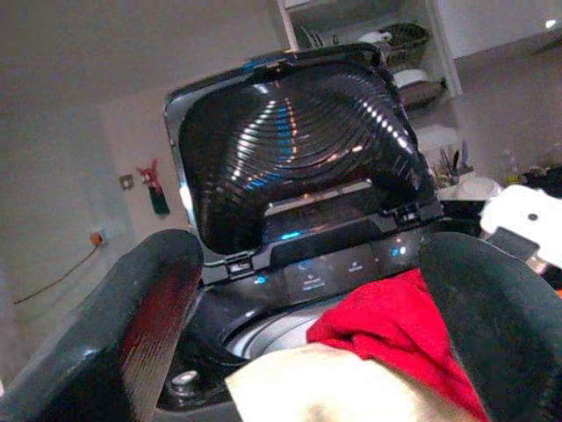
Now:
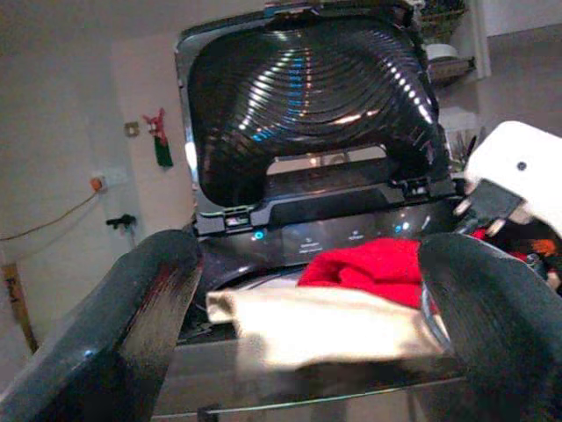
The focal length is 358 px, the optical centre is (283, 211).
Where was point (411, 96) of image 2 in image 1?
[389, 130]
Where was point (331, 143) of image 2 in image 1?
[321, 183]
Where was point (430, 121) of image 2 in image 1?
[411, 151]
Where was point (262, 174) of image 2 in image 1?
[259, 220]
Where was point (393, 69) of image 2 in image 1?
[369, 108]
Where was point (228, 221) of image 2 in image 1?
[231, 268]
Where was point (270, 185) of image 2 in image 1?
[268, 227]
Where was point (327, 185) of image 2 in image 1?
[321, 222]
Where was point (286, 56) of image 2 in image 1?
[269, 108]
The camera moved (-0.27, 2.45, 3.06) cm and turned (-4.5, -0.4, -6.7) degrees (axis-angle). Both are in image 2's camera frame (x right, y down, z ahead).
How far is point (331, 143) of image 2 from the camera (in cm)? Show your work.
In image 1: (321, 183)
Lens distortion: small
Corrected for the turn = (321, 183) rotated by (4.5, 0.4, 6.7) degrees = (329, 159)
Disparity in y = 159 - 143 = 16 px
Pixels from centre = 159 - 211 = -52 px
Depth = (focal length · move down - pixels from centre · move ahead) / disparity = (358 · 2.45 - (-52) · 3.06) / 16 = (877.1 - (-159.12)) / 16 = 1036.22 / 16 = 64.8 cm
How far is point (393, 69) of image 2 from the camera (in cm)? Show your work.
In image 1: (369, 108)
Lens distortion: small
Corrected for the turn = (369, 108) rotated by (4.5, 0.4, 6.7) degrees = (387, 88)
Disparity in y = 88 - 69 = 19 px
Pixels from centre = 88 - 211 = -123 px
Depth = (focal length · move down - pixels from centre · move ahead) / disparity = (358 · 2.45 - (-123) · 3.06) / 19 = (877.1 - (-376.38)) / 19 = 1253.48 / 19 = 66.0 cm
